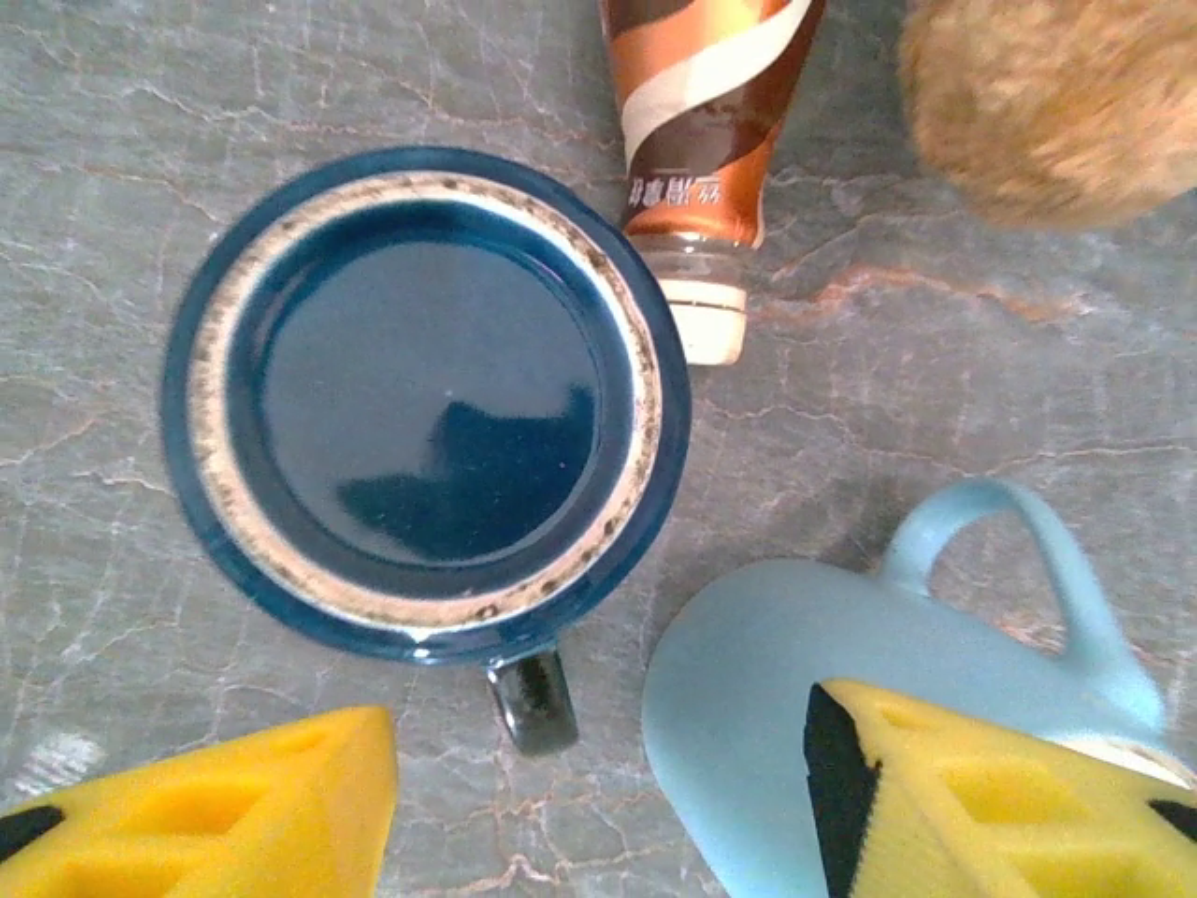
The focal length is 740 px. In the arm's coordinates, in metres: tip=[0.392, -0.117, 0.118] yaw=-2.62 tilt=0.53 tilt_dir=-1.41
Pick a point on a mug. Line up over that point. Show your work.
Mug: pixel (425, 388)
Where the gripper would land: (560, 661)
Error right in the image ≈ -0.022 m
Error up in the image ≈ 0.045 m
Image right, in the arm's axes = (cos(yaw), sin(yaw)) = (cos(-2.62), sin(-2.62)) = (-0.867, -0.498)
Image up, in the arm's axes = (-sin(yaw), cos(yaw)) = (0.498, -0.867)
Move = error right · image right + error up · image up = -0.022 · (-0.867, -0.498) + 0.045 · (0.498, -0.867) = (0.041, -0.028) m
Goal = tip + move = (0.392, -0.117) + (0.041, -0.028) = (0.433, -0.145) m
Length of the move = √(0.041² + (-0.028)²) = 0.050 m
Lined up before the move (within 0.02 m)? 0.050 ≥ 0.02, so no
